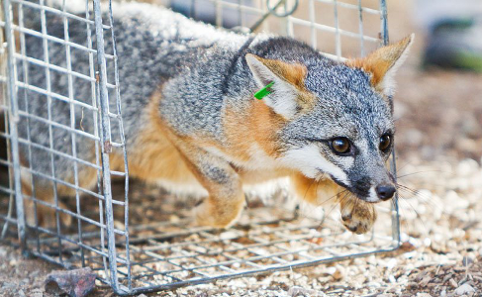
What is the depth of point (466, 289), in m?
4.06
